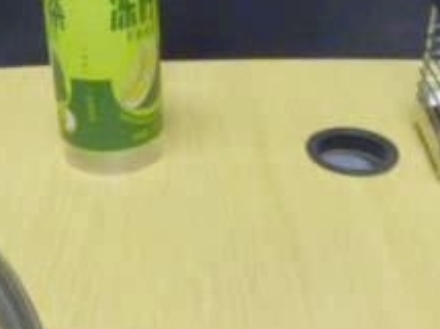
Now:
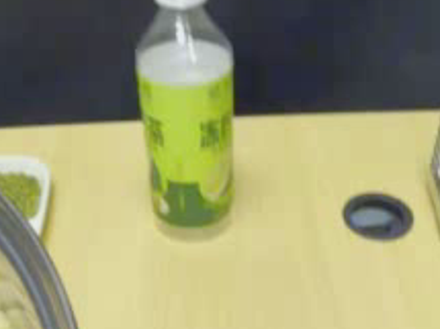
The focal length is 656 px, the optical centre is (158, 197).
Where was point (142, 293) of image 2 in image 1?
[31, 224]
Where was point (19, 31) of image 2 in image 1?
out of view
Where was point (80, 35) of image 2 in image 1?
out of view
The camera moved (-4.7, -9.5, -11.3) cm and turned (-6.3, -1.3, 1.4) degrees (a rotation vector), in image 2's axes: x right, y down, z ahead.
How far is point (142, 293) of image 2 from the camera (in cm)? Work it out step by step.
Match in image 1: (31, 224)
Lens distortion: too large to triangulate
Estimated depth ≈ 45.1 cm
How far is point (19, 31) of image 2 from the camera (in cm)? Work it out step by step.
Match in image 1: out of view, so can't triangulate
Estimated depth ≈ 67.1 cm
